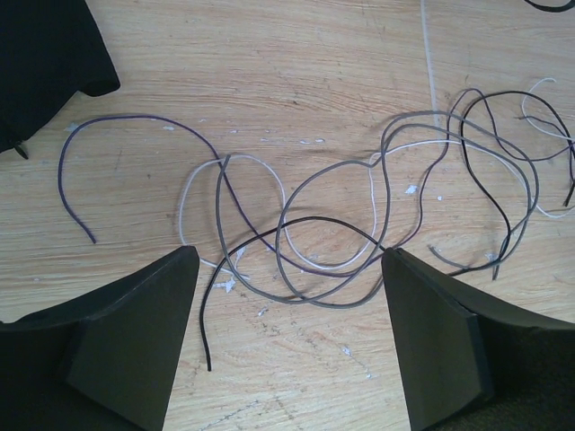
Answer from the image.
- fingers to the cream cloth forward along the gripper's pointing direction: not in the image
